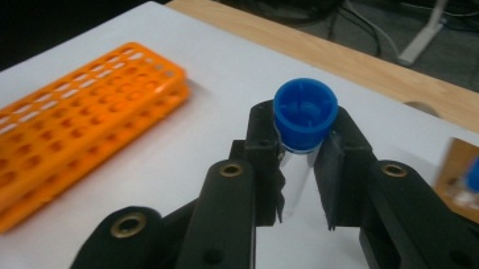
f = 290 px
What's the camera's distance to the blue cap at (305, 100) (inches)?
3.3 inches
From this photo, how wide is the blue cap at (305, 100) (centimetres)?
1.7 centimetres
